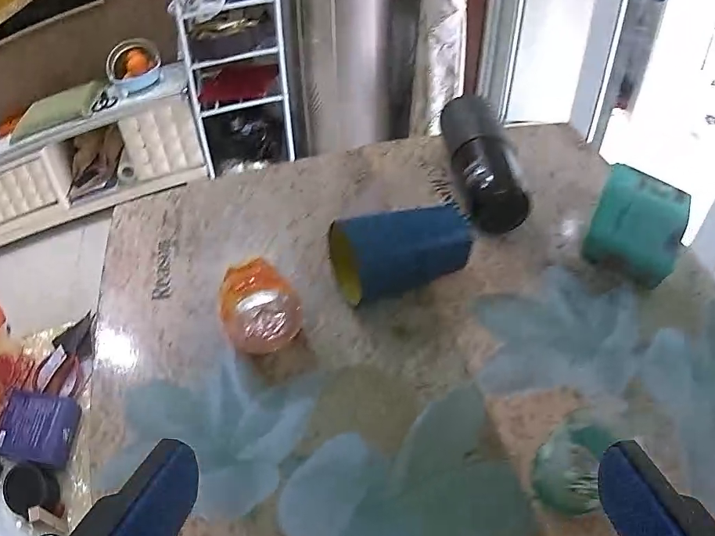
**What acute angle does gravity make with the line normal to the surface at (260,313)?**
75°

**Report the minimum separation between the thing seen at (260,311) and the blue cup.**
4.7 centimeters

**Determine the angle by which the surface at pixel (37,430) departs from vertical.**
88°

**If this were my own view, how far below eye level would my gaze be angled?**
47°

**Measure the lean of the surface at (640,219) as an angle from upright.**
32°

